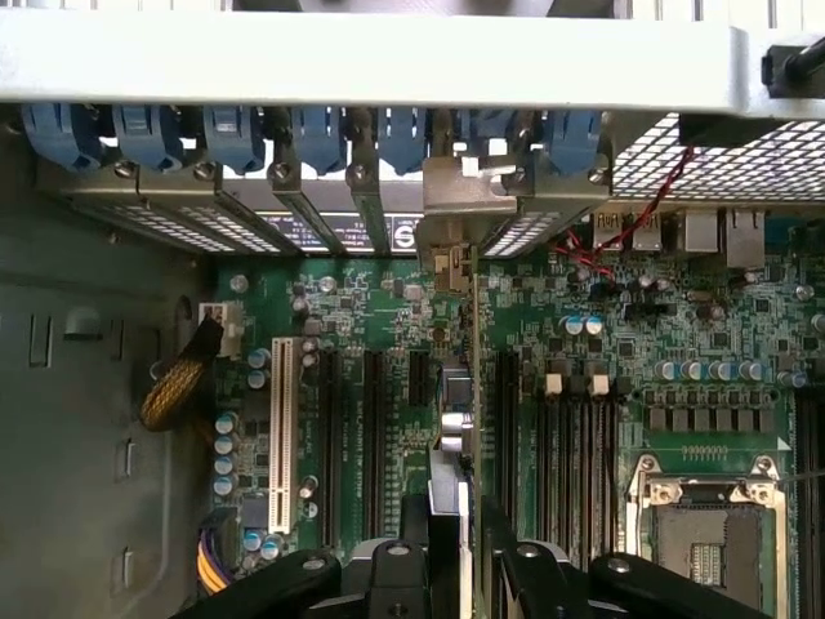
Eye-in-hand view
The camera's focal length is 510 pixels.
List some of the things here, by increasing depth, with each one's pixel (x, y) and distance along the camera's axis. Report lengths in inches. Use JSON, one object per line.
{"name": "blue plastic clip", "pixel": [65, 134], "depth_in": 4.6}
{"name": "blue plastic clip", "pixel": [148, 136], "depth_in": 4.6}
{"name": "blue plastic clip", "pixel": [571, 138], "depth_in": 4.6}
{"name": "blue plastic clip", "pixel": [233, 136], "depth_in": 4.6}
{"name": "blue plastic clip", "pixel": [319, 139], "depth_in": 4.7}
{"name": "blue plastic clip", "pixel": [402, 136], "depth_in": 4.7}
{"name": "blue plastic clip", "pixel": [476, 127], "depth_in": 4.9}
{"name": "white PCI slot", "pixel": [282, 502], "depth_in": 8.9}
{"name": "blue capacitor", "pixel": [223, 486], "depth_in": 9.0}
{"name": "blue capacitor", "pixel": [252, 540], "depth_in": 9.0}
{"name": "blue capacitor", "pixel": [271, 547], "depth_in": 9.0}
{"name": "blue capacitor", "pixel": [224, 464], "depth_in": 9.0}
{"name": "blue capacitor", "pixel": [226, 423], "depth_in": 9.1}
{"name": "blue capacitor", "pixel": [572, 325], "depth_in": 9.2}
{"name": "blue capacitor", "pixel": [258, 359], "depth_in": 9.2}
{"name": "black memory module slot", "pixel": [507, 364], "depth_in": 9.3}
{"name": "black memory module slot", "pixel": [374, 401], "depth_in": 9.3}
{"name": "black memory module slot", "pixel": [330, 396], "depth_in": 9.3}

